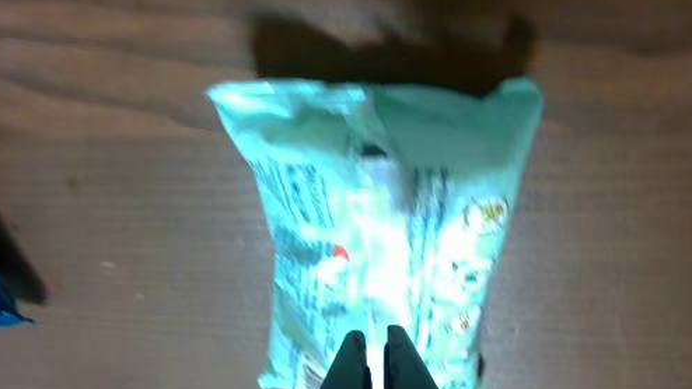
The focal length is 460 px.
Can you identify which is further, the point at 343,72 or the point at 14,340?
the point at 14,340

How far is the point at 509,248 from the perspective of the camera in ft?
0.479

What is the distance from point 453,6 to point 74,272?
17.3 centimetres

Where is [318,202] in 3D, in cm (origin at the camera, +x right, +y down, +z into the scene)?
(-0.7, 0.2, 11.6)

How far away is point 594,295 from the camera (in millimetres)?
149

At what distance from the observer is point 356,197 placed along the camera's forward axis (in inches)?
4.42

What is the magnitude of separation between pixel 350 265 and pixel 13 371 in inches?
8.11

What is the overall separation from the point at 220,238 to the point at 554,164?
0.114m

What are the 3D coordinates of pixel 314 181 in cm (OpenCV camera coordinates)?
(-0.8, -0.3, 11.4)

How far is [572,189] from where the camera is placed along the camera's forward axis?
0.435 feet

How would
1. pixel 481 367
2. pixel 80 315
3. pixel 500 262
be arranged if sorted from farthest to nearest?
1. pixel 80 315
2. pixel 481 367
3. pixel 500 262

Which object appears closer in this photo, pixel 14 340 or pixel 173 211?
pixel 173 211

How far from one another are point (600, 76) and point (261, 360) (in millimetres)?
163

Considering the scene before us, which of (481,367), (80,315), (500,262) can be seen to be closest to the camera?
(500,262)

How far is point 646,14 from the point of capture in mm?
108

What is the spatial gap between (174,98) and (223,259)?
61 millimetres

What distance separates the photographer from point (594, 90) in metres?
0.119

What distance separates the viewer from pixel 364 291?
12.4 cm

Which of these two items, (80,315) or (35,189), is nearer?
(35,189)

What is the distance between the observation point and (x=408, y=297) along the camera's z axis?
12.4 cm

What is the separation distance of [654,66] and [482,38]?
4.5 centimetres

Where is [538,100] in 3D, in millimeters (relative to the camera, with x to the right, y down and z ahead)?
(50, -25, 116)

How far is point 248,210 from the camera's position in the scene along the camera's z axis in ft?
0.514
